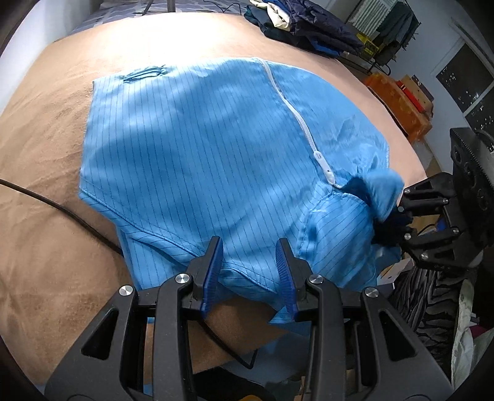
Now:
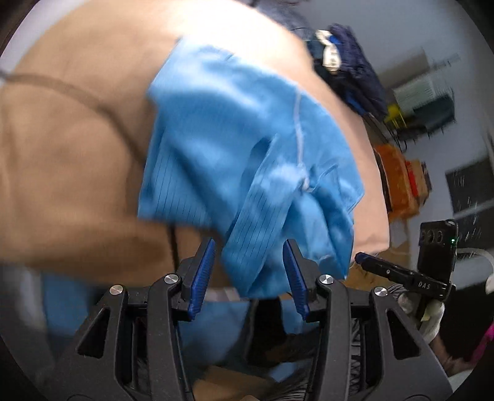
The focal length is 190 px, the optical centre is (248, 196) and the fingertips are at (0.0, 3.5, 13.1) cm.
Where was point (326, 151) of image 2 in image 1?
[334, 117]
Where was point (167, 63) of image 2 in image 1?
[92, 115]
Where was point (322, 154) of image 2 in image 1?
[333, 123]
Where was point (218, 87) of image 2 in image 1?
[163, 109]
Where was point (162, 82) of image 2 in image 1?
[93, 139]
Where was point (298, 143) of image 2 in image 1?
[300, 123]
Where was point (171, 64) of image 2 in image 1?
[96, 114]
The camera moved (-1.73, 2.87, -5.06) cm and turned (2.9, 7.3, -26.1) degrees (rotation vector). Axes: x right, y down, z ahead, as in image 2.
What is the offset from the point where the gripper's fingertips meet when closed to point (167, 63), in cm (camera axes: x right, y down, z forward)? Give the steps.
Same point in image 1: (92, 115)
Lens distortion: too large to triangulate
Estimated depth ≈ 14.0 cm
Right of the camera ≈ -7.9 cm
Down from the camera ≈ -13.0 cm
From the fingertips = (right, down, depth) − fingertips = (-7.9, -13.0, 14.0) − (0.0, 3.5, 13.1) = (-7.9, -16.5, 0.9) cm
Is that point where the fingertips would close? no
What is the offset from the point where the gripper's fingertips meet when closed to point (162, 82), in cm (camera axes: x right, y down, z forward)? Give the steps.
Same point in image 1: (93, 139)
Lens distortion: too large to triangulate
Estimated depth ≈ 13.4 cm
Right of the camera ≈ -7.6 cm
Down from the camera ≈ -10.1 cm
From the fingertips = (right, down, depth) − fingertips = (-7.6, -10.1, 13.4) − (0.0, 3.5, 13.1) = (-7.6, -13.6, 0.3) cm
Is that point where the fingertips would close? no
